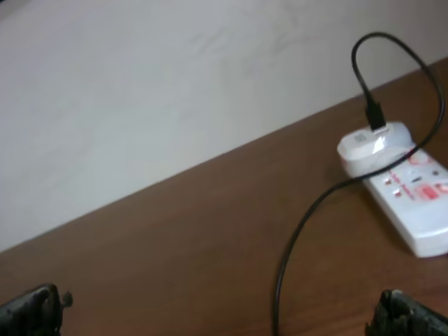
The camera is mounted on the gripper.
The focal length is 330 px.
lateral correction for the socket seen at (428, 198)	Right
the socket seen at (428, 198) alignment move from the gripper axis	Right: 18.0 cm and down: 6.0 cm
